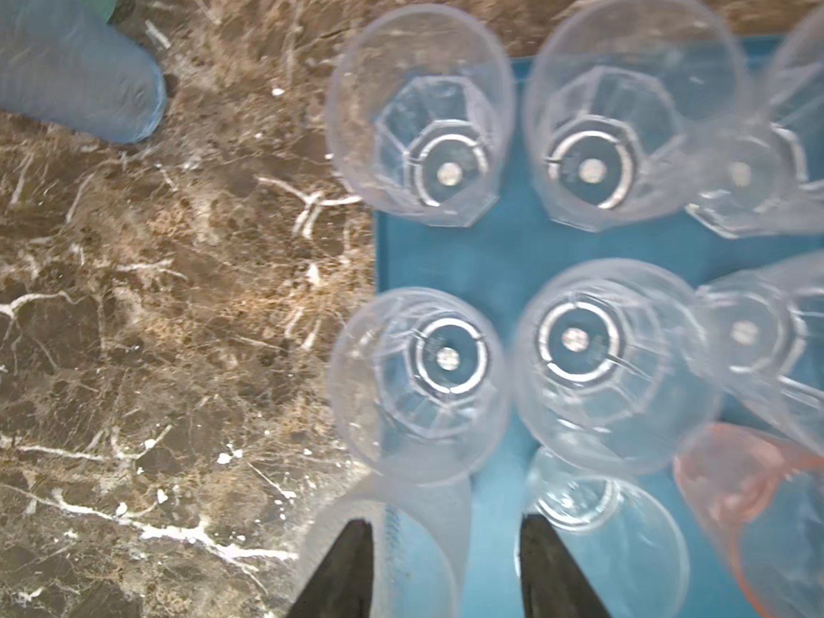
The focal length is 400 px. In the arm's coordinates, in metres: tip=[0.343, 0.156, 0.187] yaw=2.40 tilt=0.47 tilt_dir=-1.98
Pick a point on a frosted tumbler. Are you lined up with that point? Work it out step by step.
Frosted tumbler: at (421, 87)
Where the gripper would land: (479, 426)
Gap right in the picture ≈ -0.035 m
Gap up in the picture ≈ 0.163 m
Picture right, in the arm's axes = (cos(yaw), sin(yaw)) = (cos(2.40), sin(2.40)) = (-0.737, 0.675)
Picture up, in the arm's axes = (-sin(yaw), cos(yaw)) = (-0.675, -0.737)
Move = gap right * picture right + gap up * picture up = -0.035 * (-0.737, 0.675) + 0.163 * (-0.675, -0.737) = (-0.084, -0.144) m
Goal = tip + move = (0.343, 0.156) + (-0.084, -0.144) = (0.259, 0.012) m
Distance to move = sqrt((-0.084)^2 + (-0.144)^2) = 0.167 m
Lined up (within 0.02 m)? 0.167 >= 0.02, so no
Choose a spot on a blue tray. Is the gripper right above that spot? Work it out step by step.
Blue tray: at (493, 263)
Where the gripper would land: (479, 426)
Gap right in the picture ≈ 0.002 m
Gap up in the picture ≈ 0.078 m
Picture right, in the arm's axes = (cos(yaw), sin(yaw)) = (cos(2.40), sin(2.40)) = (-0.737, 0.675)
Picture up, in the arm's axes = (-sin(yaw), cos(yaw)) = (-0.675, -0.737)
Move = gap right * picture right + gap up * picture up = 0.002 * (-0.737, 0.675) + 0.078 * (-0.675, -0.737) = (-0.054, -0.056) m
Goal = tip + move = (0.343, 0.156) + (-0.054, -0.056) = (0.289, 0.100) m
Distance to move = sqrt((-0.054)^2 + (-0.056)^2) = 0.078 m
Lined up (within 0.02 m)? 0.078 >= 0.02, so no
